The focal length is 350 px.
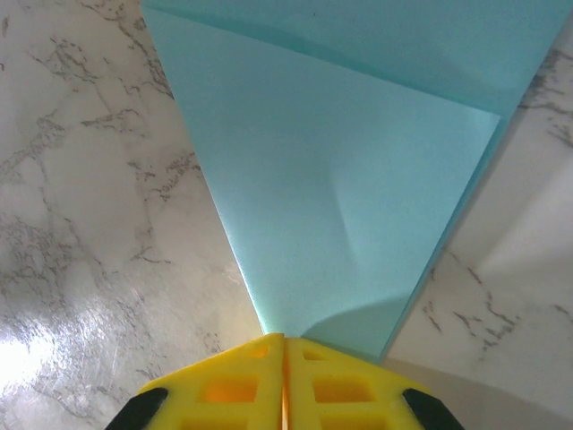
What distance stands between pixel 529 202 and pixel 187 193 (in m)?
0.086

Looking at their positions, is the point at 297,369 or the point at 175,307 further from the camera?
the point at 175,307

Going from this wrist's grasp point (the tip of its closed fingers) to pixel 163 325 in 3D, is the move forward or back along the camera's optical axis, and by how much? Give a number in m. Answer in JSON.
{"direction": "forward", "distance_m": 0.021}

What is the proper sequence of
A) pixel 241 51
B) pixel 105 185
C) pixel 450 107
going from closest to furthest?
pixel 450 107 → pixel 241 51 → pixel 105 185

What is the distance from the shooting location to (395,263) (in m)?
0.079

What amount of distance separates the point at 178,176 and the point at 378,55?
65 millimetres

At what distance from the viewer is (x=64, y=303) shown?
13.7 cm

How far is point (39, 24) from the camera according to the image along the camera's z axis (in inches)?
5.25

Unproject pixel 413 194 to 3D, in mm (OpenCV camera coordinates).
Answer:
(27, -5, 76)

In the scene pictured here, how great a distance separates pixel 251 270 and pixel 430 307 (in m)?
0.046

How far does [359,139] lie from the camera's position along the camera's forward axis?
0.080 metres

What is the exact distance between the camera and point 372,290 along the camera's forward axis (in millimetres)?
81

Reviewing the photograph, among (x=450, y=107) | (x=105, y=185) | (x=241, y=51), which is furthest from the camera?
(x=105, y=185)

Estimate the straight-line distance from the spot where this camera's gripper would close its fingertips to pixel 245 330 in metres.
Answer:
0.014

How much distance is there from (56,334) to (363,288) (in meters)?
0.129

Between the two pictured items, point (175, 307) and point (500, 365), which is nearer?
point (500, 365)

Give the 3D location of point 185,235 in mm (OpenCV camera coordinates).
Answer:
(-31, 5, 107)

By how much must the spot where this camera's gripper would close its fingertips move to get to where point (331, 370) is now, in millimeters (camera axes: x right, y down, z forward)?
(9, -5, -22)

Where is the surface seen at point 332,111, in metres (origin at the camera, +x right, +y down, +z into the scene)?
(0.011, -0.025, 0.082)

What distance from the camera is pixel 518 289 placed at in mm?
70

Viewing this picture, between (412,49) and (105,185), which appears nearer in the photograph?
(412,49)

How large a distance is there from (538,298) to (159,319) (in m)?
0.103

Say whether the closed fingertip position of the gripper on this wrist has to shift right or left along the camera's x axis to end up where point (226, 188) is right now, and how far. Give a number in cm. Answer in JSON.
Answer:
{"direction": "left", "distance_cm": 1.7}

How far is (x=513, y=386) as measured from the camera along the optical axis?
0.071 metres

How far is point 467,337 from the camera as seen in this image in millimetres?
74

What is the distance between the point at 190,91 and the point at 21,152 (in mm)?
93

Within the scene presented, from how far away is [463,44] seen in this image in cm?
6.9
